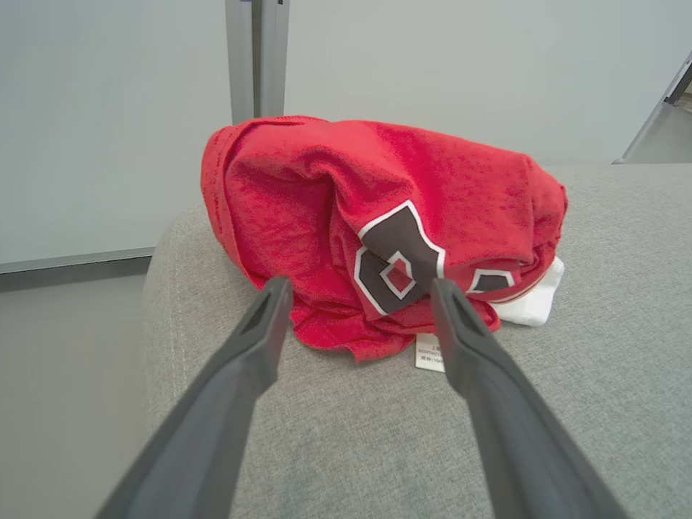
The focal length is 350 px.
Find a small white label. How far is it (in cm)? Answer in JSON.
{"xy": [427, 352], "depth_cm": 19.7}
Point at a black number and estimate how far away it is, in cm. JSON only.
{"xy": [401, 254], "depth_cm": 15.0}
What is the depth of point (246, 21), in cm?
45.0
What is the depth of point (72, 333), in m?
0.520
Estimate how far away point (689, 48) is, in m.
0.719
